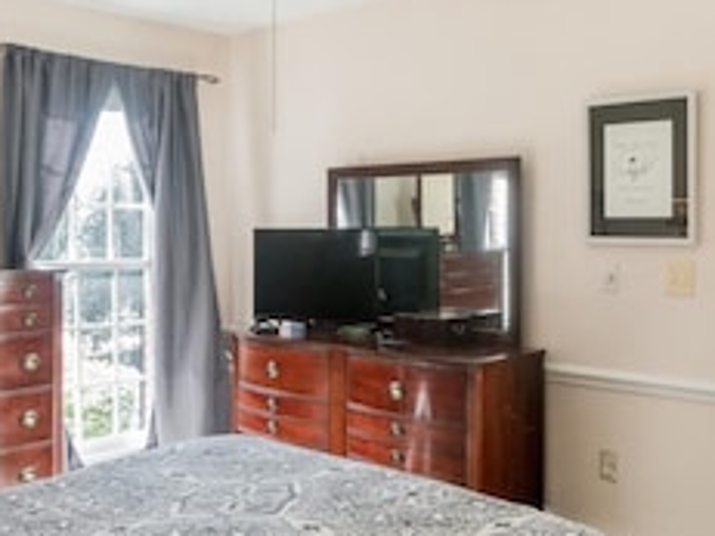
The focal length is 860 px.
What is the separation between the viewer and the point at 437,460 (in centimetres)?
345

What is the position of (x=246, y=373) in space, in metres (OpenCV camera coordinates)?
(-0.53, 0.50, 4.26)

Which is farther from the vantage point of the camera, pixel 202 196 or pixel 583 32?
pixel 202 196

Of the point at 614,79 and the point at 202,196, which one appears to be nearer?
the point at 614,79

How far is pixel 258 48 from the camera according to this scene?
491 cm

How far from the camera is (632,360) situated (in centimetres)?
334

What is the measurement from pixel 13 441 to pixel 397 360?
5.48 feet

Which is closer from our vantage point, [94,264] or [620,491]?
[620,491]

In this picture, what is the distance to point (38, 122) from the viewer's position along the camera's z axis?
4.21 metres

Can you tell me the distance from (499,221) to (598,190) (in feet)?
1.59

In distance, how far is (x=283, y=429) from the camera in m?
4.10

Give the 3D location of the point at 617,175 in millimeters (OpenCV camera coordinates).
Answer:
(1039, -374, 3327)

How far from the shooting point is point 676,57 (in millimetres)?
3160

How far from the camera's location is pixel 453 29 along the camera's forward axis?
392cm

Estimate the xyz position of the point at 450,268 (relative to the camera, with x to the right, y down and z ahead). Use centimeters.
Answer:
(43, -1, 384)

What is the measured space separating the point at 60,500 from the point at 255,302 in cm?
203

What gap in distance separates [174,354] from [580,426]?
230 centimetres

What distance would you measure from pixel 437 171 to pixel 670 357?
133cm

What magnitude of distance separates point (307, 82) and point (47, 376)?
198 cm

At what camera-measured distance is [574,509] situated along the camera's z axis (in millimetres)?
3553

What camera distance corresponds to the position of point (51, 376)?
389cm
